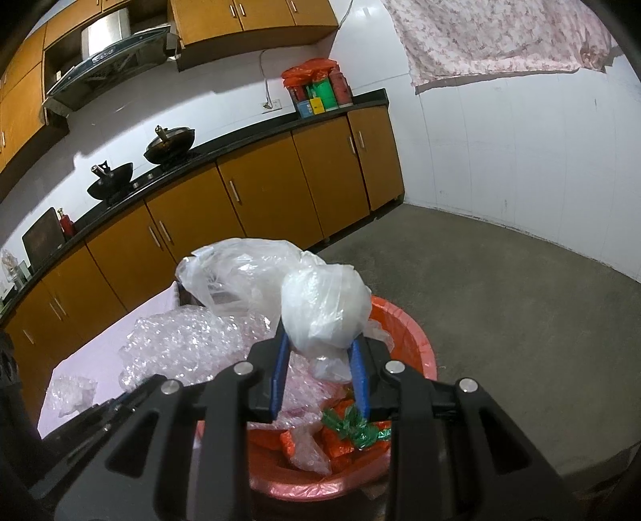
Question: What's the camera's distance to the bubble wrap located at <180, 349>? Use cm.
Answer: That's 16 centimetres.

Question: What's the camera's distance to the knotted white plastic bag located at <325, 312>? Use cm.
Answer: That's 10 centimetres.

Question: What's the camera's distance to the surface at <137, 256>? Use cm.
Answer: That's 92 centimetres.

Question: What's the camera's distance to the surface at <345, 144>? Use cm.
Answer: That's 132 centimetres.

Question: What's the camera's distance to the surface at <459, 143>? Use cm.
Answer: That's 111 centimetres.

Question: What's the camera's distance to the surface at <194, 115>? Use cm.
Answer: That's 128 centimetres.

